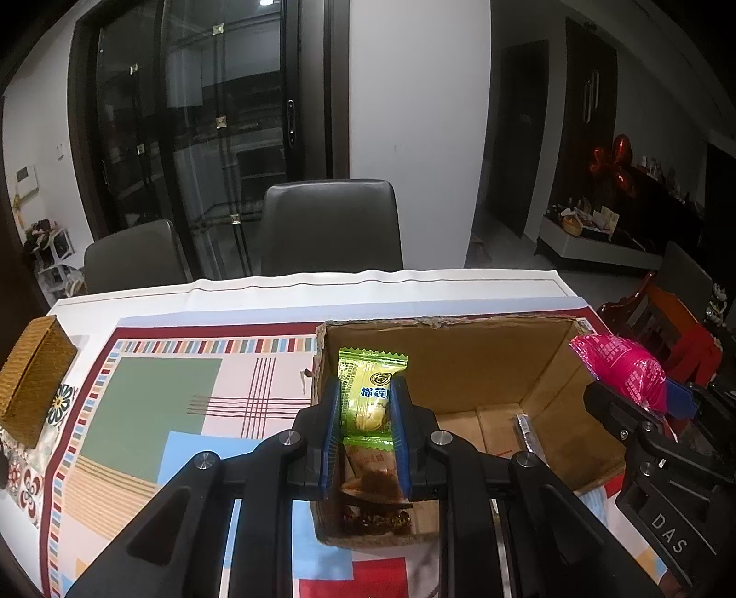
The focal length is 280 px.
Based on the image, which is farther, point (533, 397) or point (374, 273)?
point (374, 273)

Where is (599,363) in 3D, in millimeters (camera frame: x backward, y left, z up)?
(-106, -119, -26)

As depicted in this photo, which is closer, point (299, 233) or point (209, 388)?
point (209, 388)

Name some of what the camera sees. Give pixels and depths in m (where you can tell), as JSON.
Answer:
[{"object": "green-yellow snack packet", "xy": [369, 390], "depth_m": 0.121}, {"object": "woven basket", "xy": [32, 376]}, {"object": "grey chair", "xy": [329, 225], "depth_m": 0.742}, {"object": "patterned tablecloth", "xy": [152, 415], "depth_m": 0.285}, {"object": "cardboard box", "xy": [465, 363], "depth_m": 0.239}]

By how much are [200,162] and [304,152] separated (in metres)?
0.532

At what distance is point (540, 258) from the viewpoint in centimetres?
217.3

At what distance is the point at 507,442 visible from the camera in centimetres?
26.2

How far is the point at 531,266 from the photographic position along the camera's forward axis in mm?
2060

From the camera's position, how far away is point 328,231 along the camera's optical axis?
746mm

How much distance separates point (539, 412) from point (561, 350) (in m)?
0.082

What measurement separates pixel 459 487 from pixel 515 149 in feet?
10.661

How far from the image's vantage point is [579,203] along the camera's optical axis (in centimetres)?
182.1

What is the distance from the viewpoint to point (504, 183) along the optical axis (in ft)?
8.774

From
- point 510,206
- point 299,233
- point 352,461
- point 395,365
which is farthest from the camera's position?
point 510,206

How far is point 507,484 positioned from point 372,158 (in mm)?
1215

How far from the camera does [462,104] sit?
2.952 feet

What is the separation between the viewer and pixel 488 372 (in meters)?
0.252

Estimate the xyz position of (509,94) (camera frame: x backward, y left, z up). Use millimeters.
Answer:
(-2096, -1585, 2396)
